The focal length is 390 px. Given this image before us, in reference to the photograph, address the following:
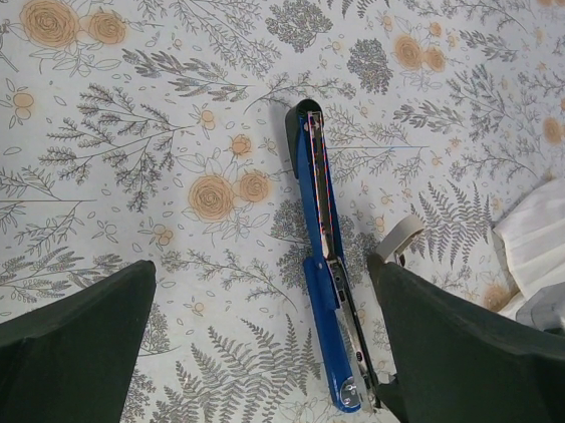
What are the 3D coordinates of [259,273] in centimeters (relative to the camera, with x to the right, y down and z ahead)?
(-2.1, 5.5, 34.7)

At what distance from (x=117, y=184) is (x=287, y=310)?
0.181m

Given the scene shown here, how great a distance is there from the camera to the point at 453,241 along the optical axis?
449 millimetres

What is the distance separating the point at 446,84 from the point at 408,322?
16.85 inches

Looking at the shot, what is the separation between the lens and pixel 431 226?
437 mm

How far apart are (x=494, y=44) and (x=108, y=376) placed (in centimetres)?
58.6

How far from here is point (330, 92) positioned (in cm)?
39.8

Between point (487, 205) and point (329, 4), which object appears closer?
point (329, 4)

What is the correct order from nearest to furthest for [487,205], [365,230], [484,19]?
[365,230] → [487,205] → [484,19]

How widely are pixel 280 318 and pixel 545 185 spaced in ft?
1.322

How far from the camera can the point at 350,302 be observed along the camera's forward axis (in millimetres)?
348

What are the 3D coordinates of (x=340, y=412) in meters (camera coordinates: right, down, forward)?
(0.055, 0.192, 0.367)

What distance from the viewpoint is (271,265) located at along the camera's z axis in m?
0.352

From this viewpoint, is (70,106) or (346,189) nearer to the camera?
(70,106)

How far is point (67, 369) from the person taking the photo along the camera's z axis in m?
0.085

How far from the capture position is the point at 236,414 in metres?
0.325

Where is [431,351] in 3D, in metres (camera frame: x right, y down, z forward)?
(0.039, 0.036, 0.101)

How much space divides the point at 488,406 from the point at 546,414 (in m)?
0.016

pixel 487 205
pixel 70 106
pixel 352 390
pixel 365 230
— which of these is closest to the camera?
pixel 70 106

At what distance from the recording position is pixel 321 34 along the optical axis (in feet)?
1.317

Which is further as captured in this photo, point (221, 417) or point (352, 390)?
point (352, 390)

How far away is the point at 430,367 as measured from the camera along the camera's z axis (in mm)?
102

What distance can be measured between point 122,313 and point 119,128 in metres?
0.231
